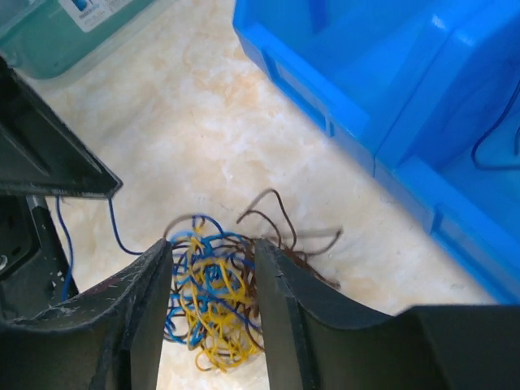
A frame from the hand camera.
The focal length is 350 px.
How far to the side of the end effector does the blue bin at 500,205 lie?
a) right 16.5 cm
b) left 16.5 cm

a

If the end effector travels 2 cm straight along where it's pointed, does it stop short of the blue bin at 500,205?
a) Yes
b) No

a

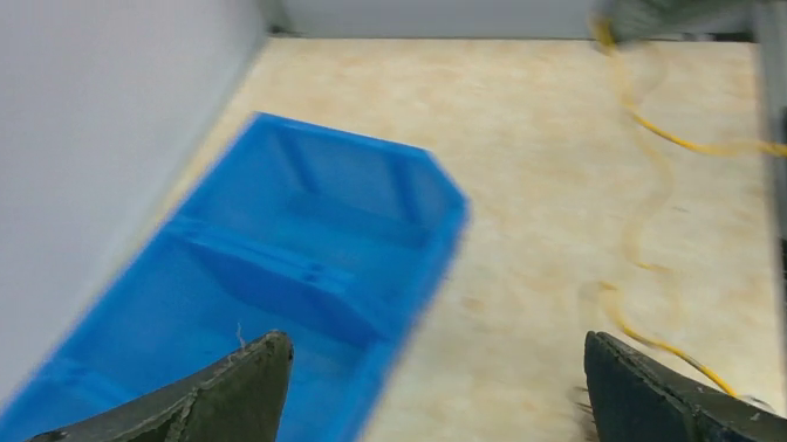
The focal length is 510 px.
How far to the side of the end effector does the blue bin at 232,266 lie?
a) right 18.3 cm
b) left 18.3 cm

b

If the end effector travels 50 cm straight along where it's pointed, does it stop short of the blue bin at 232,266?
a) No
b) Yes

a

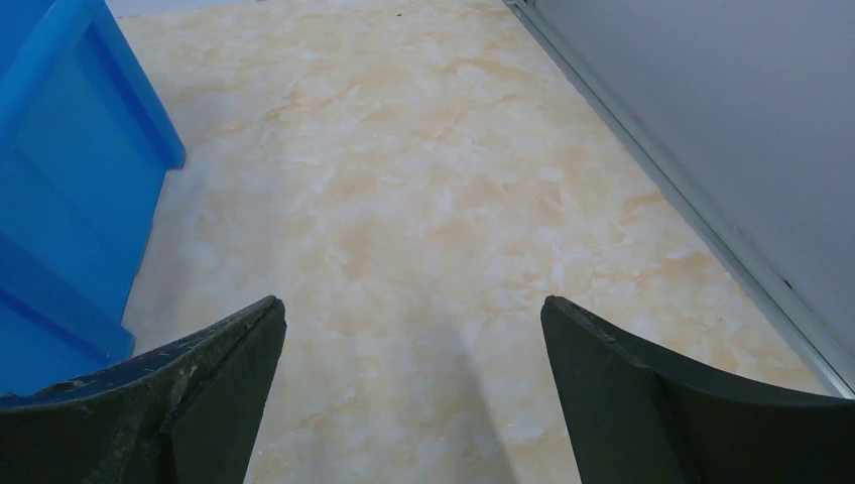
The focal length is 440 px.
How far to the side of the end effector does the blue bin at 90,143 lie?
a) right 15.8 cm
b) left 15.8 cm

b

If the end effector travels 20 cm straight along where it's pointed, does it stop short of the blue bin at 90,143?
a) Yes
b) No

b

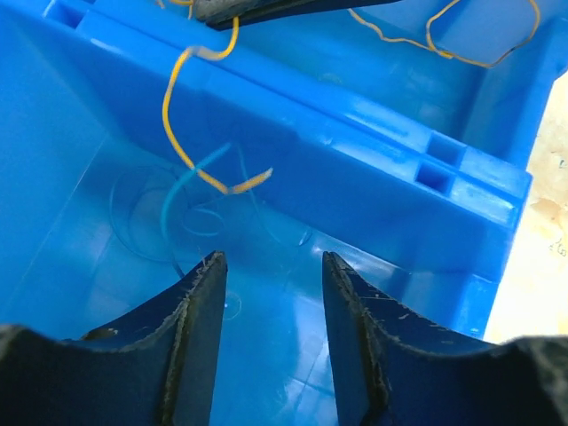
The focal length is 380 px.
How far to the side of the end effector does the blue bin at 390,129 lie?
a) right 3.9 cm
b) left 3.9 cm

a

If the end effector travels 1 cm straight along where it's pointed, does it stop short of the blue bin at 390,129?
a) No
b) Yes

b

